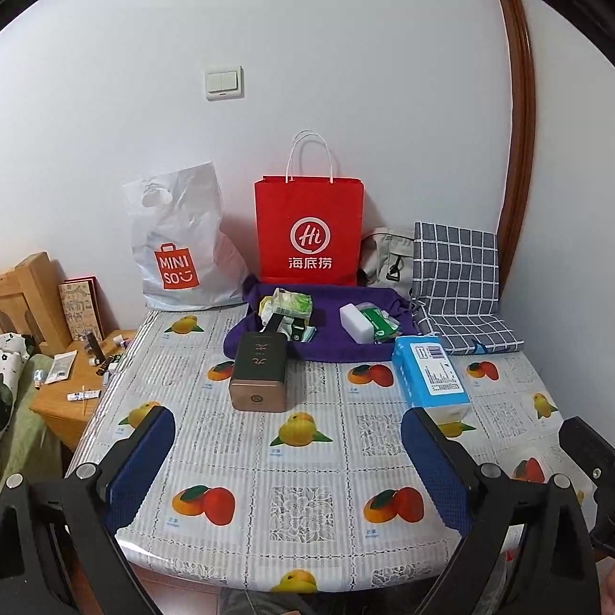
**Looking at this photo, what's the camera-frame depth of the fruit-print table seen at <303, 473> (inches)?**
14.0 inches

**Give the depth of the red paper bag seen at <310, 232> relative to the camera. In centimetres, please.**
60.1 centimetres

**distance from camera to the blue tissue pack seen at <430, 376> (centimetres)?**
41.4 centimetres

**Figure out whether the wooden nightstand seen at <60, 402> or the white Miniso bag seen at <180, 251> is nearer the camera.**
the white Miniso bag

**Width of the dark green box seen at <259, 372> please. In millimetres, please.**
78 millimetres

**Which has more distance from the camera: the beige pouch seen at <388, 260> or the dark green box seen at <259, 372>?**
the beige pouch

